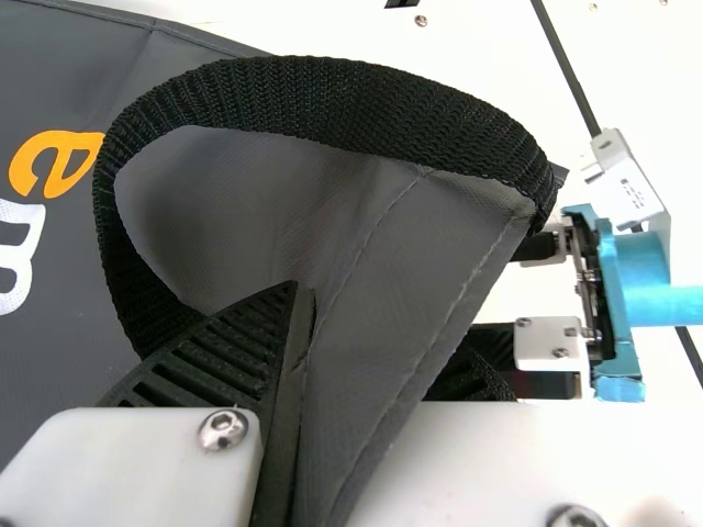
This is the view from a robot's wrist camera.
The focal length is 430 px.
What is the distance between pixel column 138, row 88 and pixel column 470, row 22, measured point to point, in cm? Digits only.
34.6
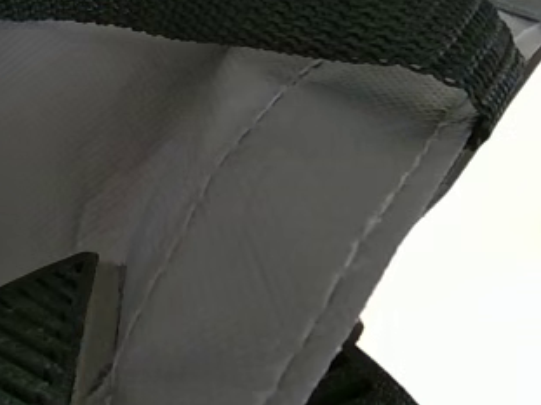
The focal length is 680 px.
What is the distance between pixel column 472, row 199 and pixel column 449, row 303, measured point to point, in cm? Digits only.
7.0
